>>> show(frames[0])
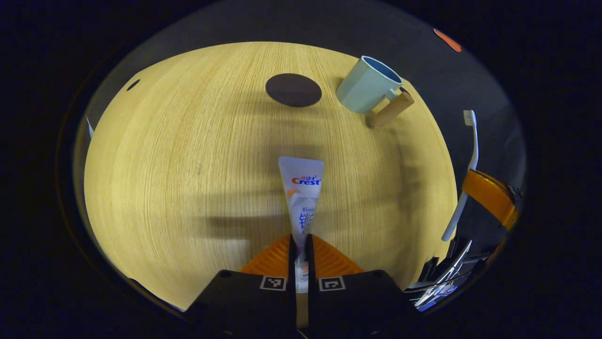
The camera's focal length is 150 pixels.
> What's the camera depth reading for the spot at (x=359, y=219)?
About 191 mm
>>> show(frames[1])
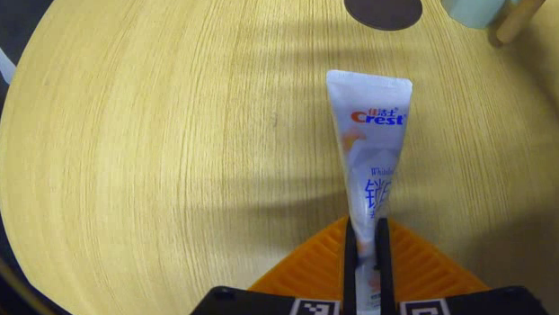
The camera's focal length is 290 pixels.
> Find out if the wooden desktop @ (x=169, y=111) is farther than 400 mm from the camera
No
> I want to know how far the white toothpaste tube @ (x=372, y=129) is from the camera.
About 116 mm
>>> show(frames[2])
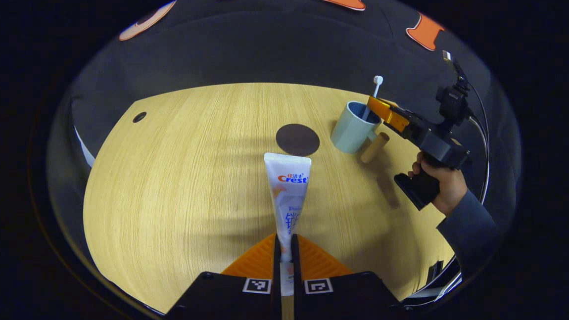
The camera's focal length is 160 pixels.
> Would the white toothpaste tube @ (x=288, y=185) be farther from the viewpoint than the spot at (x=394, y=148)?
No
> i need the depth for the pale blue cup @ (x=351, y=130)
About 305 mm
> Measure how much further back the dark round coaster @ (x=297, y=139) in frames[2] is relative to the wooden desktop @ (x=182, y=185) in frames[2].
About 100 mm
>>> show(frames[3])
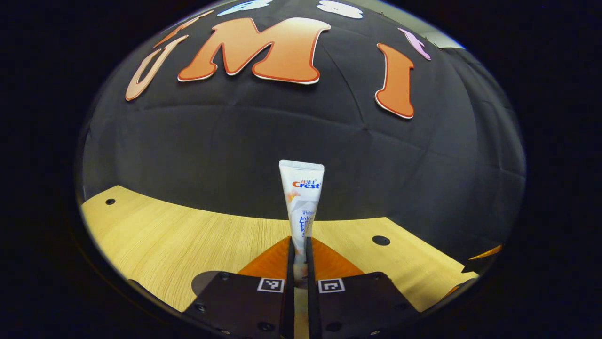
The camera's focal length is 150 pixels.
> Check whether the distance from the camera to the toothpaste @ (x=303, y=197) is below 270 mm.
Yes
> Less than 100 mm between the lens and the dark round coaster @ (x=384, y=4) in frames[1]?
No
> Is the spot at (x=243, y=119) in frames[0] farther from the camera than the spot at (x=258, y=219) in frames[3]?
No
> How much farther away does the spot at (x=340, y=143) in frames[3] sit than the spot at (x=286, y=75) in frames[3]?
About 84 mm
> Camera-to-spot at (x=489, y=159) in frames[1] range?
About 210 mm
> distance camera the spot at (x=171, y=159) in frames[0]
About 147 mm
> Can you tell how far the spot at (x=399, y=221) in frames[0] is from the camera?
About 208 mm
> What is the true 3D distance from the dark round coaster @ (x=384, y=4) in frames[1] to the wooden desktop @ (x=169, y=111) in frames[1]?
About 269 mm
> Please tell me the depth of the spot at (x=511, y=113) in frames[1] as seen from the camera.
About 214 mm
